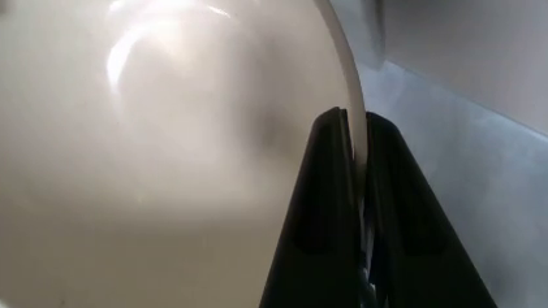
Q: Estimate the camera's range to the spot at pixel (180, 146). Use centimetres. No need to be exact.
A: ~20cm
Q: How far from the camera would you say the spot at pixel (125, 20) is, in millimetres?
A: ~189mm
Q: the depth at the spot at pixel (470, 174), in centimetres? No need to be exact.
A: ~56cm
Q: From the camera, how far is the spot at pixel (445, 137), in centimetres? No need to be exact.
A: ~57cm
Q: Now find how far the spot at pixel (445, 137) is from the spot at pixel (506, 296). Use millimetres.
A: ~231mm
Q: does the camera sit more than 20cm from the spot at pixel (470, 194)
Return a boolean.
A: true
